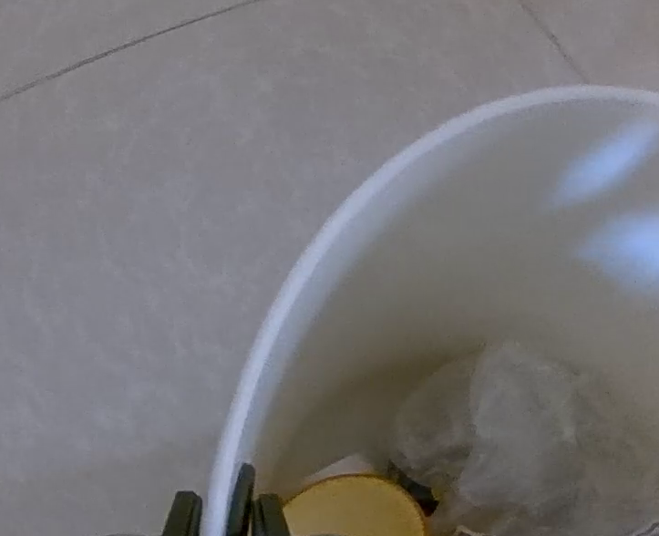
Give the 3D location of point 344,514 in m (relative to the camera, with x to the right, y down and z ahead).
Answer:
(0.008, 0.103, 0.276)

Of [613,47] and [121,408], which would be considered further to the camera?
[613,47]

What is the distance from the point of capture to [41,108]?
0.46m

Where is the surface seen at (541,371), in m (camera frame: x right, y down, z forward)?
(0.097, 0.044, 0.297)

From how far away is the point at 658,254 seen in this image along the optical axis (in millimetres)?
233

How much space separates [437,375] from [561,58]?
0.36 m

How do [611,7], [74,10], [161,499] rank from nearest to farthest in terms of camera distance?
[161,499], [74,10], [611,7]

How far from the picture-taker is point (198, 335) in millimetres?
416

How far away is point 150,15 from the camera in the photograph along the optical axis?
506mm

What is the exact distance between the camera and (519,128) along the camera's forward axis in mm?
180

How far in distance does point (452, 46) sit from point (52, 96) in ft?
1.02

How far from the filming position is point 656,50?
0.56m

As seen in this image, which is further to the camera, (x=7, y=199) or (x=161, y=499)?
(x=7, y=199)

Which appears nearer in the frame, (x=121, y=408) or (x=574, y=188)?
(x=574, y=188)

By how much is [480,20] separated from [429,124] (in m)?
0.13

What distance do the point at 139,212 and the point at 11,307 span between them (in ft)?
0.34

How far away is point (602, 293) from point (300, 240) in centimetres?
22.9

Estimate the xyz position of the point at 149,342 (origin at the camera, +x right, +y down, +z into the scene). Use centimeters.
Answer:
(-11.0, 4.5, 41.1)

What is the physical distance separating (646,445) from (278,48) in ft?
1.23

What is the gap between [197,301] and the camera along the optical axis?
1.392 feet

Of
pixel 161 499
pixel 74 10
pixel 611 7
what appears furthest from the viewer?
pixel 611 7

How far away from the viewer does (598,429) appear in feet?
0.96

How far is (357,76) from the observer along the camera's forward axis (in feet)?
1.65
